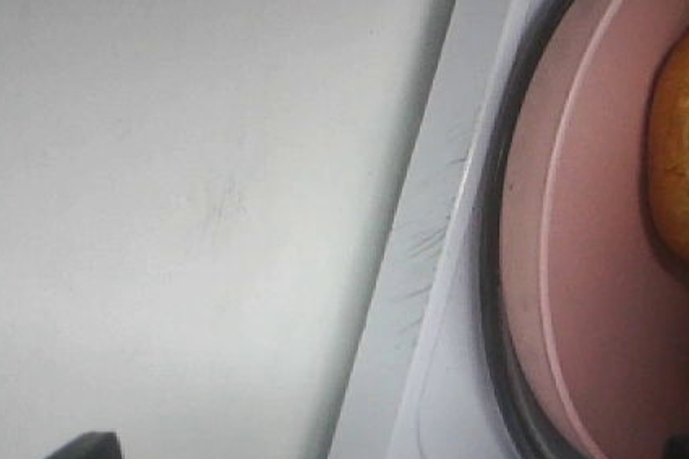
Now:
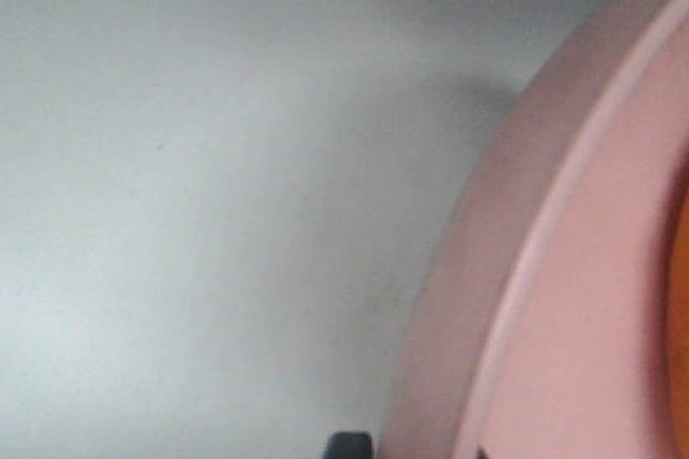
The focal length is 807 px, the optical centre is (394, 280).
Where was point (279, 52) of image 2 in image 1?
[59, 14]
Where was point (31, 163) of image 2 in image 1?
out of view
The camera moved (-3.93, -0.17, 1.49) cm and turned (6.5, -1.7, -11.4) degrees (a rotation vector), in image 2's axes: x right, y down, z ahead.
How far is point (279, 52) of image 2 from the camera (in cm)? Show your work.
Match in image 1: (59, 14)
Lens distortion: small
With the camera's turn undone = (59, 14) rotated by (-6.5, 1.7, 11.4) degrees = (145, 59)
Parallax in x = 145 - 279 = -134 px
Pixels from centre = 145 - 394 = -249 px
Depth = (focal length * move right - pixels from centre * move ahead) / parallax = (807 * (-3.93) - (-249) * 1.49) / (-134) = (-3171.51 - (-371.01)) / (-134) = -2800.5 / (-134) = 20.9 cm
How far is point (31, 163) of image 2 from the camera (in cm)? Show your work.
Match in image 1: out of view, so can't triangulate
Estimated depth ≈ 18.2 cm
